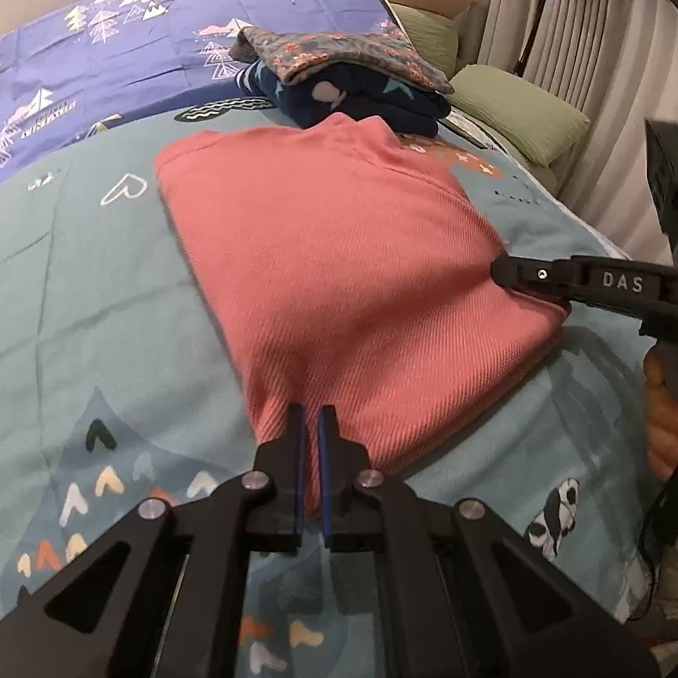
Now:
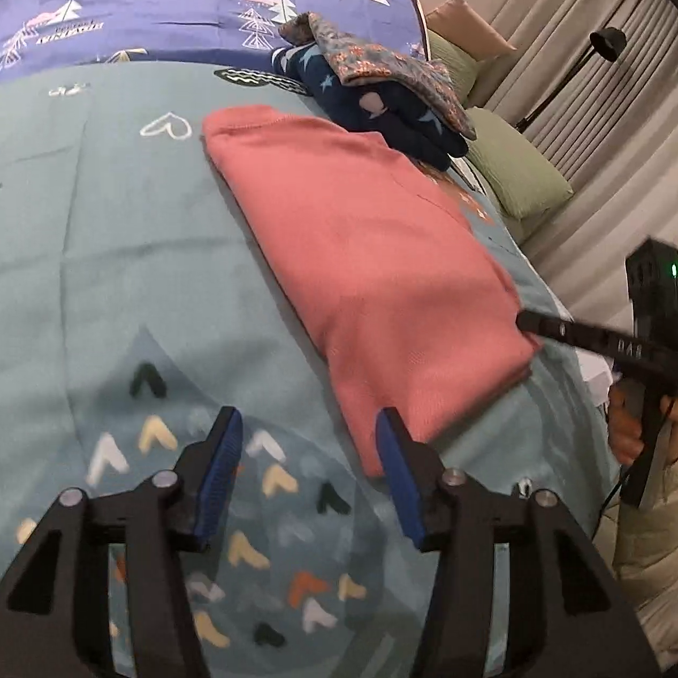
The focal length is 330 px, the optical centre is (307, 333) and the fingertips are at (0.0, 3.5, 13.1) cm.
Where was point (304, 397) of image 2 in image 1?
[245, 431]
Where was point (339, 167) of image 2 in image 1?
[285, 172]
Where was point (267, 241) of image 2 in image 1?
[206, 278]
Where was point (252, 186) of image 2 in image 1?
[194, 223]
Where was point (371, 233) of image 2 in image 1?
[319, 235]
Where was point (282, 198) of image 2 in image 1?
[222, 226]
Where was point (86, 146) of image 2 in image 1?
[57, 229]
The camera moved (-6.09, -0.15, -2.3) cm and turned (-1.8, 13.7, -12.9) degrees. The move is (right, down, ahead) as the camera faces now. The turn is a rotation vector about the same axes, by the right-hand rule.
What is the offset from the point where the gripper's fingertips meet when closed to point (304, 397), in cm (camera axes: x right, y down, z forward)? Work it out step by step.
In image 1: (245, 431)
Lens distortion: small
With the camera's turn undone = (245, 431) rotated by (1.8, -13.7, 12.9) degrees = (138, 401)
Disparity in x = 138 - 304 = -166 px
Pixels from centre = 138 - 307 = -169 px
Depth = (focal length * move right - pixels from centre * move ahead) / disparity = (330 * (-6.09) - (-169) * (-2.3)) / (-166) = (-2009.7 - 388.7) / (-166) = -2398.4 / (-166) = 14.4 cm
Right of the camera = (x - centre x) * depth / focal length = (304 - 307) * 14.4 / 330 = -0.1 cm
Down from the camera = (y - centre y) * depth / focal length = (397 - 333) * 14.4 / 330 = 2.8 cm
Offset = (right, down, depth) - fingertips = (-0.1, 2.8, 14.4) - (0.0, 3.5, 13.1) = (-0.1, -0.7, 1.3) cm
Would closing now pinch that exact spot? no
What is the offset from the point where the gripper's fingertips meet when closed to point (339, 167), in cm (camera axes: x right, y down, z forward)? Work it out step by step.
In image 1: (285, 172)
Lens distortion: significant, but it mostly cancels in the depth
With the camera's turn undone = (285, 172) rotated by (1.8, -13.7, 12.9) degrees = (243, 144)
Disparity in x = 243 - 339 = -96 px
Pixels from centre = 243 - 307 = -64 px
Depth = (focal length * move right - pixels from centre * move ahead) / disparity = (330 * (-6.09) - (-64) * (-2.3)) / (-96) = (-2009.7 - 147.2) / (-96) = -2156.9 / (-96) = 22.5 cm
Right of the camera: about 2.4 cm
Down from the camera: about -12.4 cm
Offset = (right, down, depth) - fingertips = (2.4, -12.4, 22.5) - (0.0, 3.5, 13.1) = (2.4, -15.9, 9.4) cm
Would closing now pinch that exact spot? no
